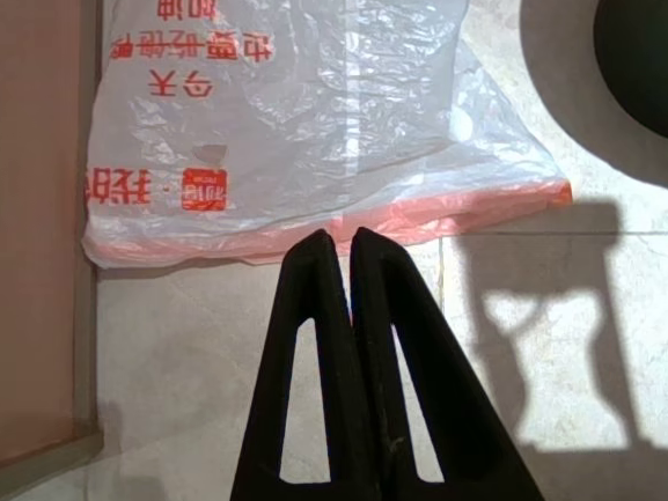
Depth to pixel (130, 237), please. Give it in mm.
581 mm

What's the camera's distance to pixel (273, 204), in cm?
60.5 cm

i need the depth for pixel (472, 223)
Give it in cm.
68.5 cm

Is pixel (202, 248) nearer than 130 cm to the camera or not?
yes

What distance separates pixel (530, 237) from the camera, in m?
0.692 m

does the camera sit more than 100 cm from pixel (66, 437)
no

